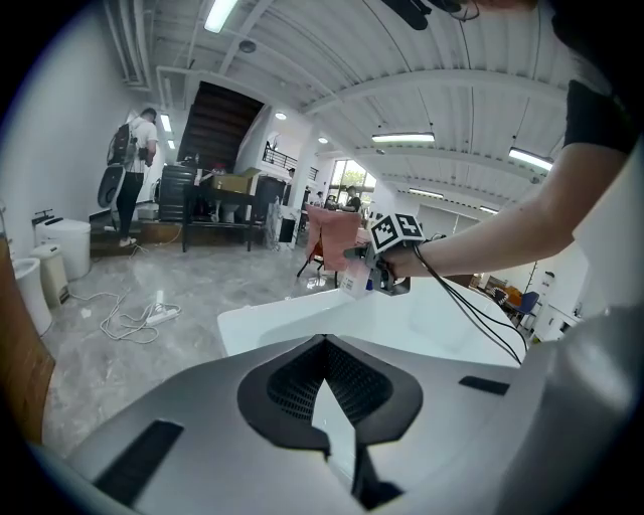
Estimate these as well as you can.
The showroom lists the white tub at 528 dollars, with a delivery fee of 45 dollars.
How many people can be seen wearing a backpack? One
How long would a straight line from the point at (278, 181) to the held bottle at (354, 277) be? The estimated distance from the held bottle at (354, 277) to the point at (278, 181) is 307.9 centimetres.
Estimate the distance from the camera to the bathtub at (292, 320). Along the camera's viewing axis, the bathtub at (292, 320) is 27.6 centimetres out.
Which is closest to the camera between the point at (203, 193) and the point at (278, 181)? Of the two, the point at (203, 193) and the point at (278, 181), the one nearest the camera is the point at (203, 193).
How far would I have to move to get from the bathtub at (292, 320) to the point at (212, 319) in a straight line? The bathtub at (292, 320) and the point at (212, 319) sit about 93.5 centimetres from each other.
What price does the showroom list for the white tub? 528 dollars
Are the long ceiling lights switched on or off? The ceiling lights are switched on.
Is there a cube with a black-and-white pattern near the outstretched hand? Yes, a cube with a black-and-white pattern is right by the hand.
